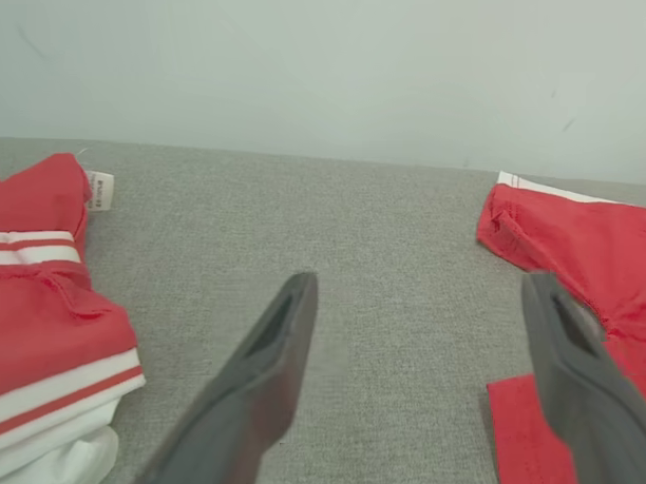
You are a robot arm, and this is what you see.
- which is nearer, the point at (478, 103) or the point at (165, 344)
- Comparing the point at (478, 103) with the point at (165, 344), the nearer to the camera is the point at (165, 344).
- which is nearer, the point at (641, 441) or the point at (417, 95)
- Comparing the point at (641, 441) with the point at (417, 95), the nearer to the camera is the point at (641, 441).
- which is nearer, the point at (350, 135) or the point at (18, 479)
- Comparing the point at (350, 135) with the point at (18, 479), the nearer to the camera is the point at (18, 479).
- What's the range from the camera to the point at (106, 250)?
- The z-distance from the camera to the point at (106, 250) is 0.307 metres.
- Say how far the point at (478, 103) is from the point at (417, 95).
- The point at (417, 95) lies at a distance from the point at (478, 103) of about 0.073 metres.
